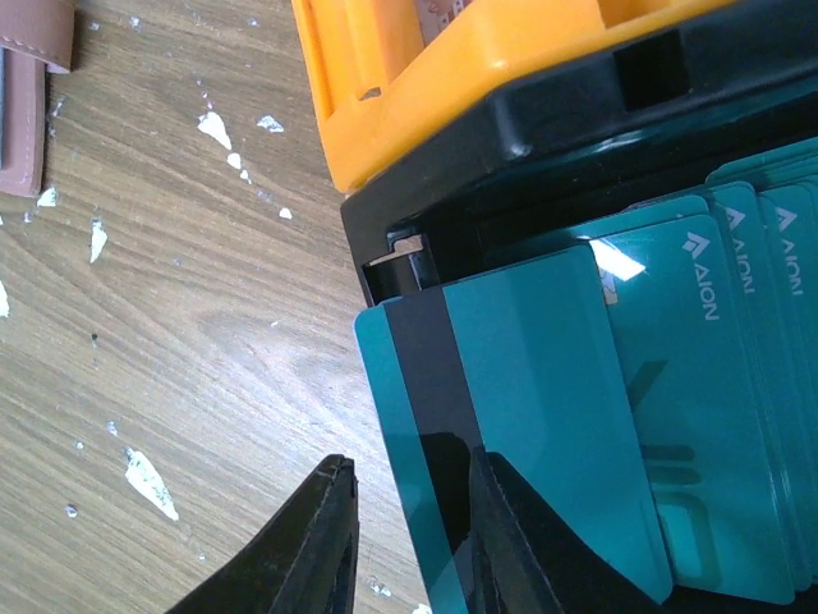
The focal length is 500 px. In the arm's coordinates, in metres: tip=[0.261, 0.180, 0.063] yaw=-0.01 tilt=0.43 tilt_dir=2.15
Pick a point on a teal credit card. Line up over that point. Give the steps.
Teal credit card: at (674, 316)
Spot straight below the gripper: (413, 480)
Offset right in the picture ≈ 0.051 m
Offset up in the picture ≈ 0.030 m
Picture right, in the arm's axes = (cos(yaw), sin(yaw)) = (cos(-0.01), sin(-0.01)) = (1.000, -0.010)
Picture up, in the arm's axes = (-sin(yaw), cos(yaw)) = (0.010, 1.000)
Move = offset right × picture right + offset up × picture up = 0.051 × (1.000, -0.010) + 0.030 × (0.010, 1.000) = (0.051, 0.029) m
New position = tip + move = (0.261, 0.180) + (0.051, 0.029) = (0.312, 0.209) m
Distance to move = √(0.051² + 0.029²) = 0.059 m
Lined up before the move (within 0.02 m)? 0.059 ≥ 0.02, so no
